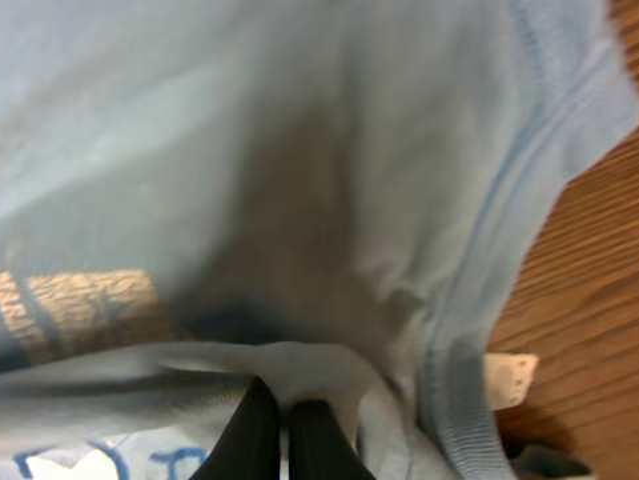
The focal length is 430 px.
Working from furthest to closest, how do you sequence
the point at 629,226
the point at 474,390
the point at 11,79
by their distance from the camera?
the point at 474,390 > the point at 629,226 > the point at 11,79

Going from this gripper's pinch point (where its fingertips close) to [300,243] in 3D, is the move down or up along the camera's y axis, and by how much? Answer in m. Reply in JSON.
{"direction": "up", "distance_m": 0.033}

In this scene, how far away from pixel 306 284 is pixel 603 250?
0.105 m

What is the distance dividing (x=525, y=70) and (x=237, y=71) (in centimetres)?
8.8

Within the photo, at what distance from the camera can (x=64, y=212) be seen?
150 mm

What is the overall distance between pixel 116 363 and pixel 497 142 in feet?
0.523

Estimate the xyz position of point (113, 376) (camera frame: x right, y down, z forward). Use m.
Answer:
(-0.081, 0.054, 0.164)

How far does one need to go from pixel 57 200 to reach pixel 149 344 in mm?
65

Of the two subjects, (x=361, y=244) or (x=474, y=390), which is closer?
(x=361, y=244)

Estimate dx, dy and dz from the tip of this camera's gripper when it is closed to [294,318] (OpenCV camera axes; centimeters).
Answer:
(-0.1, -0.5, 7.0)

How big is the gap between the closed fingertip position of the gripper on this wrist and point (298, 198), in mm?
74

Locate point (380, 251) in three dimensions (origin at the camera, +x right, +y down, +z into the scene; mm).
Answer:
(21, 4, 156)

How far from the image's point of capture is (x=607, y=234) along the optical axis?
0.158 meters

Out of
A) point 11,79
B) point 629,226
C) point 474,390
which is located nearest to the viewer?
point 11,79

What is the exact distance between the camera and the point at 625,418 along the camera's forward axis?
0.628ft

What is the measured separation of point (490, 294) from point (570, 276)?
0.029 m

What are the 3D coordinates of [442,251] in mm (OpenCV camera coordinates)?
(43, 4, 157)

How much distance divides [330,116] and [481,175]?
0.176ft

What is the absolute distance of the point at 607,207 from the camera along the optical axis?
15.4 cm

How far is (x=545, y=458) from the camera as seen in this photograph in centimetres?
19.6

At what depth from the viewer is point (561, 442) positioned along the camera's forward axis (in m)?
0.197

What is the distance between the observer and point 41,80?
0.131 metres

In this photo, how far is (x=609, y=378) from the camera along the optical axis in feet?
0.600

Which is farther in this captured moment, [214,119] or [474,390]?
[474,390]

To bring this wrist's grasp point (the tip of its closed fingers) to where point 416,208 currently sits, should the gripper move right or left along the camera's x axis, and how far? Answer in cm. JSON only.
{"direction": "right", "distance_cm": 4.1}

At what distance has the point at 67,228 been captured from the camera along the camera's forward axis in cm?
15.2
